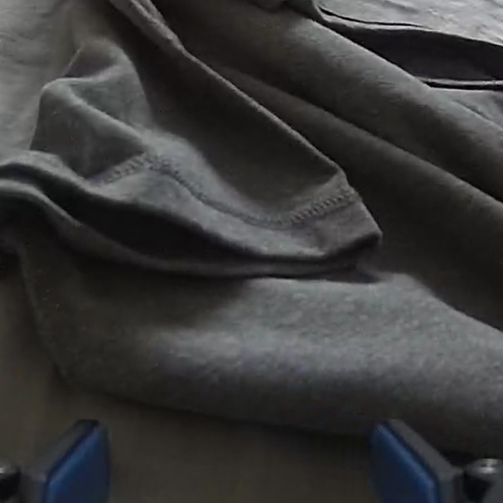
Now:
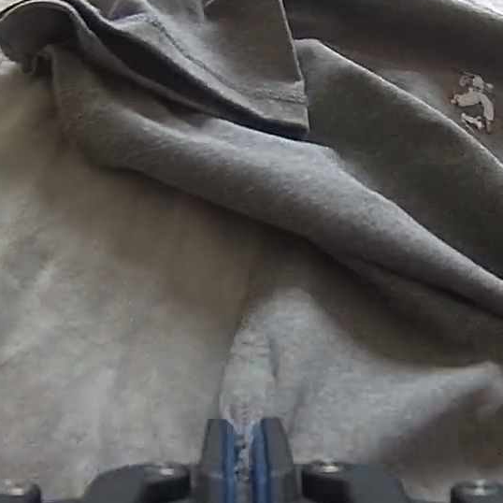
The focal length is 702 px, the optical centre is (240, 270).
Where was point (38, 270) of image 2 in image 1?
out of view
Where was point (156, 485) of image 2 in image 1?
on the gripper
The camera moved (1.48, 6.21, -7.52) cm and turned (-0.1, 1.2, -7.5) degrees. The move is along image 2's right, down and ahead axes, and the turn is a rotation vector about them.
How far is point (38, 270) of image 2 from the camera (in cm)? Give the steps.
Match in image 1: out of view, so can't triangulate
Estimated depth ≈ 21.5 cm
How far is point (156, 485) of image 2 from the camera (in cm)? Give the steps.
Match in image 1: it moves with the camera, so can't triangulate
Estimated depth ≈ 10.2 cm
